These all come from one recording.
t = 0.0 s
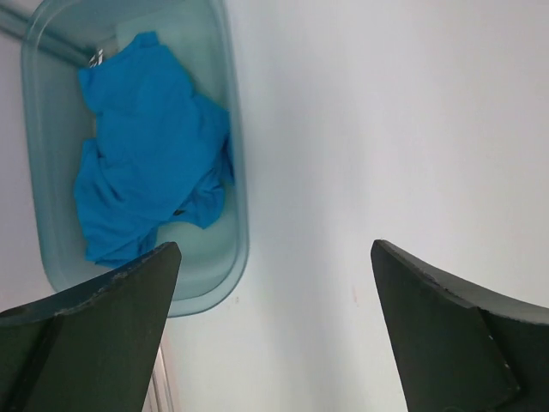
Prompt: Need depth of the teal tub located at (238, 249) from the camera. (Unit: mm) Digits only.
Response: 327

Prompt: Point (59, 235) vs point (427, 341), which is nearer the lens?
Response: point (427, 341)

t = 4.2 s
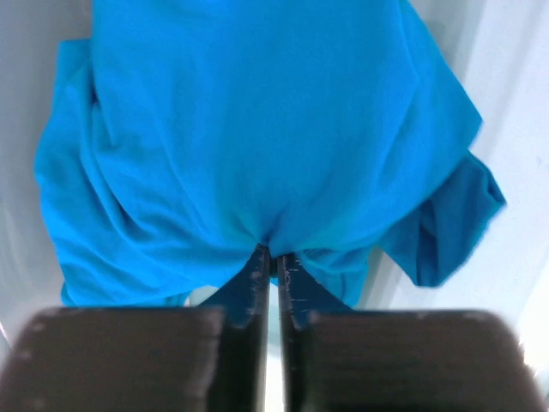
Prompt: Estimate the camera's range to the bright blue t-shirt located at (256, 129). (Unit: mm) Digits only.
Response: 128

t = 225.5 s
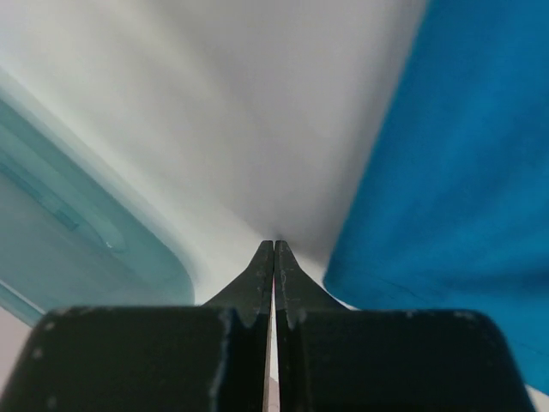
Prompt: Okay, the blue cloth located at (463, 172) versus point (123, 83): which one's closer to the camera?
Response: blue cloth located at (463, 172)

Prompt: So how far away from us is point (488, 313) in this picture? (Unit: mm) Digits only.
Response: 112

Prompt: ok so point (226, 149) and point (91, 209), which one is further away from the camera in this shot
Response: point (91, 209)

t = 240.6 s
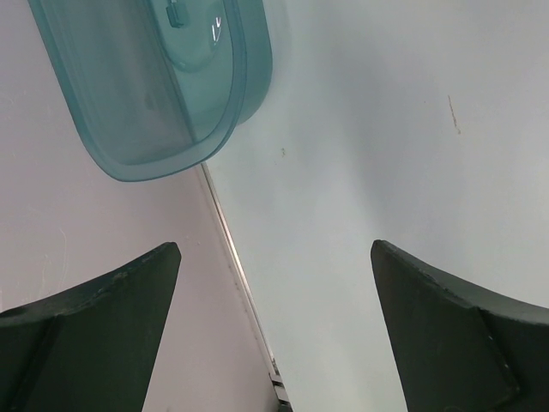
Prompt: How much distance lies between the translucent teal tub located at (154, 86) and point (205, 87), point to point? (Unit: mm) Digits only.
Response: 71

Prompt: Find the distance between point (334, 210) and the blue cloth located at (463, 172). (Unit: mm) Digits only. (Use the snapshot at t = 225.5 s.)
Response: 46

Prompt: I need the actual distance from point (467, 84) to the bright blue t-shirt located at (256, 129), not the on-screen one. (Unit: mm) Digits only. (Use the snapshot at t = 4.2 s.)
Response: 92

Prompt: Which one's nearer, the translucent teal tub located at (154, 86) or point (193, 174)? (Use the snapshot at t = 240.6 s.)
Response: translucent teal tub located at (154, 86)

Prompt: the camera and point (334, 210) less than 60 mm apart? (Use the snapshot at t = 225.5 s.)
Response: No

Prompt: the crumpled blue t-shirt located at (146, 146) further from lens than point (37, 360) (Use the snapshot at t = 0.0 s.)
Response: Yes

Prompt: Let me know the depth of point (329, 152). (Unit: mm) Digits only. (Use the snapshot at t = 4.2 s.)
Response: 121

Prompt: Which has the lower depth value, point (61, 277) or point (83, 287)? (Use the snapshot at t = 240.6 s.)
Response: point (83, 287)

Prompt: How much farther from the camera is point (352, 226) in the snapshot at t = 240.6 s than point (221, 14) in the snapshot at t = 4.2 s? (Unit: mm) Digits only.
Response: 157

